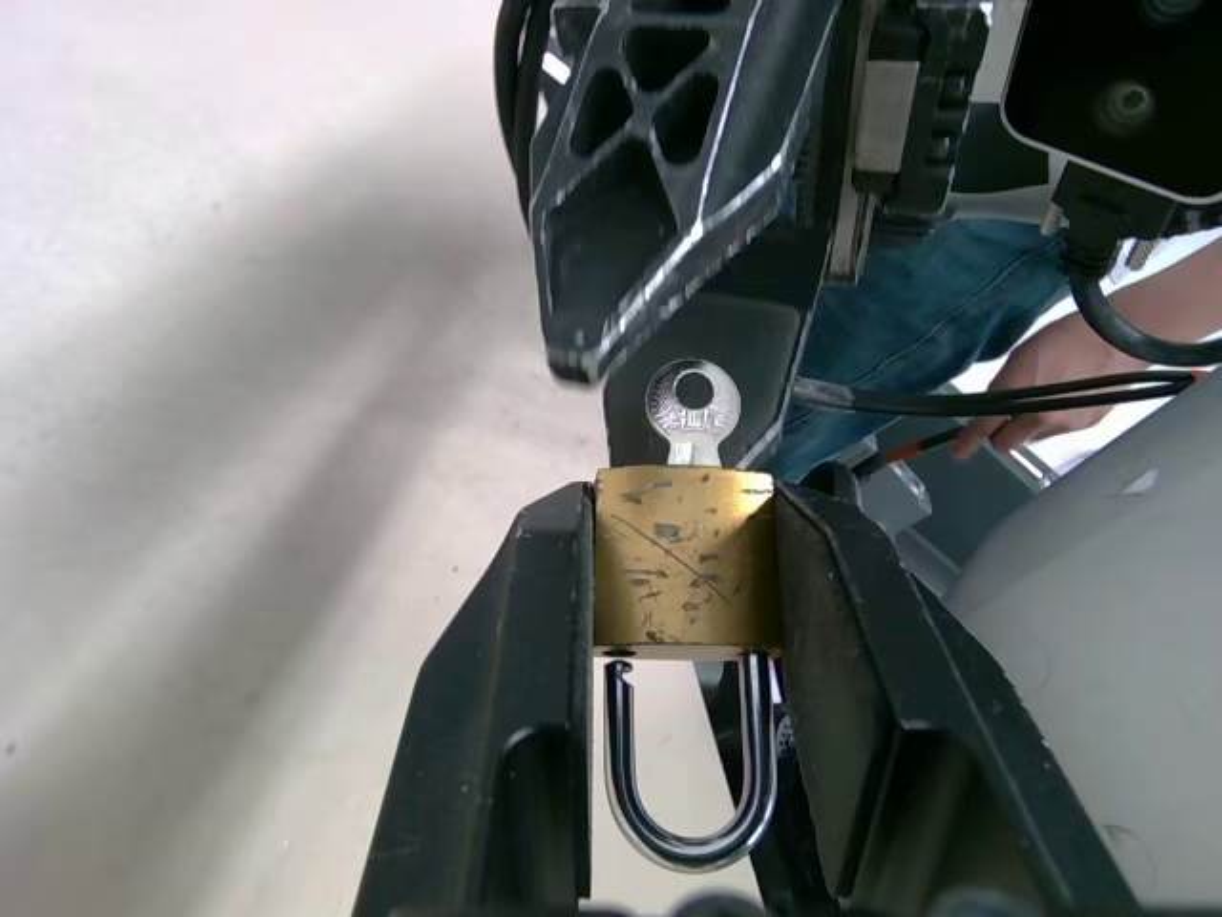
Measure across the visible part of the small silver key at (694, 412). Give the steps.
Physical size ~ 1.4 cm
Endpoints: (648, 412), (739, 412)
Size in the image = 739 - 648 = 91 px
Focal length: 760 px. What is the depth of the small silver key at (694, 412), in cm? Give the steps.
Distance from the camera = focal length * physical size / size in the image = 760 * 1.4 / 91 = 11.7 cm
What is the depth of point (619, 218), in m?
0.075
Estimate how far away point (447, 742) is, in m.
0.060
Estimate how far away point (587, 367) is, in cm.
7.3
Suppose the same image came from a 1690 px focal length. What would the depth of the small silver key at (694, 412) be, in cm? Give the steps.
Distance from the camera = focal length * physical size / size in the image = 1690 * 1.4 / 91 = 26.0 cm
